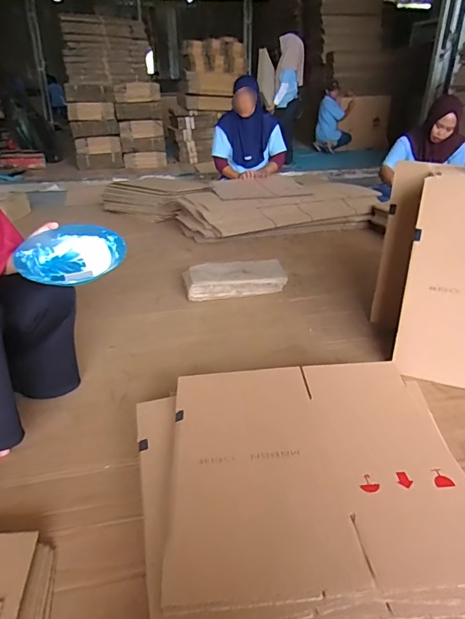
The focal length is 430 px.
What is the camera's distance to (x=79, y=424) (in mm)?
1015

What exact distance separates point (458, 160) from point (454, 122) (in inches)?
9.54

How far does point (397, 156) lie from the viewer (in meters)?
2.30

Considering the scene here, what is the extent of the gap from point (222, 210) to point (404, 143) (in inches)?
42.44

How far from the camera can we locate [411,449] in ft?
2.71

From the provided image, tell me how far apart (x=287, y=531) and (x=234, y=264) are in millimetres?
1104

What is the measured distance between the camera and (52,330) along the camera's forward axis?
1006mm

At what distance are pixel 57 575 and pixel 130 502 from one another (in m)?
0.17

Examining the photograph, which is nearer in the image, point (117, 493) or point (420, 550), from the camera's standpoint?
point (420, 550)

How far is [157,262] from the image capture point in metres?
1.87

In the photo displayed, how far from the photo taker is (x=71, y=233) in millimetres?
926

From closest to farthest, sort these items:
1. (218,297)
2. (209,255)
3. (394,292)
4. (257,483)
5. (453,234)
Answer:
(257,483), (453,234), (394,292), (218,297), (209,255)

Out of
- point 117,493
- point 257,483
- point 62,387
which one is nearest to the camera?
point 257,483

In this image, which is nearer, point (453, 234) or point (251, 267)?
point (453, 234)

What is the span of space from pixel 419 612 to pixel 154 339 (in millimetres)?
935

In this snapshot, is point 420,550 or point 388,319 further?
point 388,319

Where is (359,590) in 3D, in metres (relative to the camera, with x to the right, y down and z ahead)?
(0.181, 0.402, 0.611)

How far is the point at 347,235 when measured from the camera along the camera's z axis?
221.8 cm

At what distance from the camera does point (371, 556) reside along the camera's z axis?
646 millimetres

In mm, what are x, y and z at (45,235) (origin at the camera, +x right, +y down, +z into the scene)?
(-402, -158, 918)

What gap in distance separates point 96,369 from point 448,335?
926 millimetres

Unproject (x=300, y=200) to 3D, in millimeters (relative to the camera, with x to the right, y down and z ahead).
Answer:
(336, -543, 2127)

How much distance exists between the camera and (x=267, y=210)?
206.9 cm
